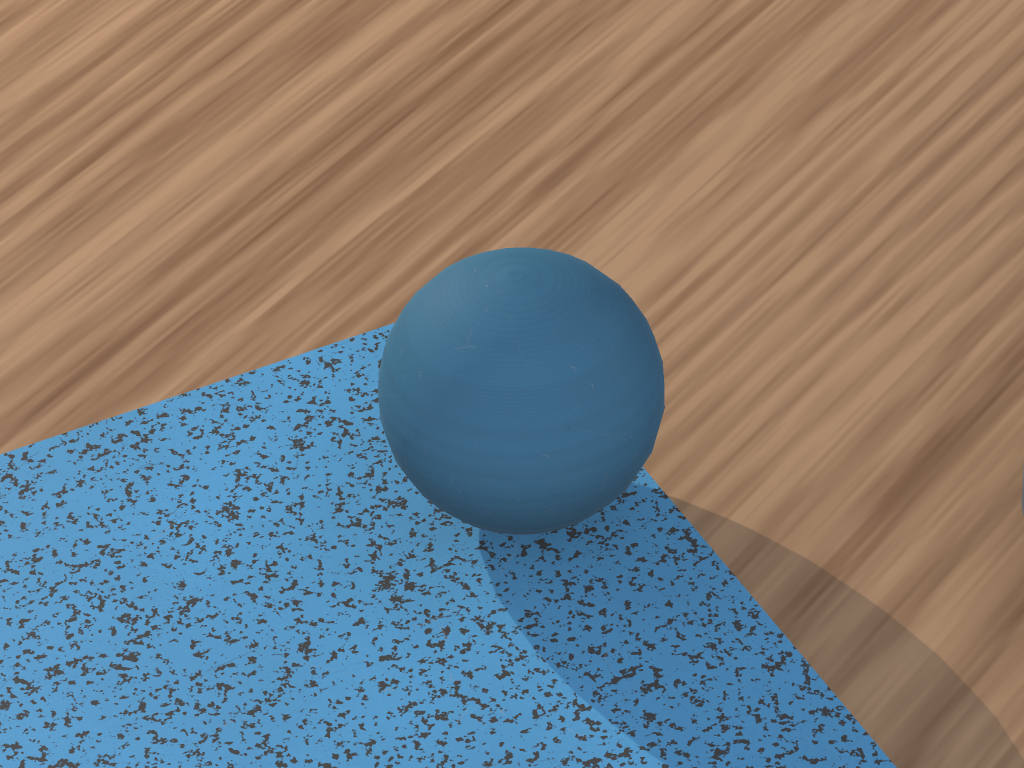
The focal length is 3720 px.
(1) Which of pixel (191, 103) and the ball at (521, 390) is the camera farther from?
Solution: The more distant is pixel (191, 103).
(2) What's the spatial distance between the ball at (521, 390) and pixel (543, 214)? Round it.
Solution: 0.13 metres
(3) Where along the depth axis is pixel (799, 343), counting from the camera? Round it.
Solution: About 0.79 metres.
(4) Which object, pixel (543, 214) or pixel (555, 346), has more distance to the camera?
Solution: Pixel (543, 214) is further.
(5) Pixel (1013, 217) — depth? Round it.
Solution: Approximately 0.82 metres.
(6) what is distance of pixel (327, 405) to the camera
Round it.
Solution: The depth is 0.78 metres.
